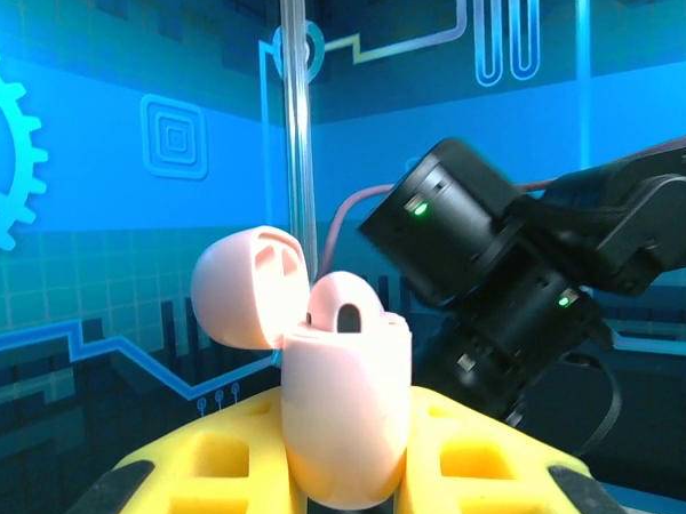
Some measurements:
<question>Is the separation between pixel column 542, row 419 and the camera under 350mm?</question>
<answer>no</answer>
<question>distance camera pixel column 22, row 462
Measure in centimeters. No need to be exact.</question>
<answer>approx. 48cm</answer>
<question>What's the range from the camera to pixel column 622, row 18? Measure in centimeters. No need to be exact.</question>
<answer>approx. 60cm</answer>
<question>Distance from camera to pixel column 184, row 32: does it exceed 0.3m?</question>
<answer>yes</answer>
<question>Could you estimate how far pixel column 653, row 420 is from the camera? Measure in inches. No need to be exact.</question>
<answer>approx. 25in</answer>
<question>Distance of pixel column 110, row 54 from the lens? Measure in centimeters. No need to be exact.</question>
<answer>approx. 57cm</answer>
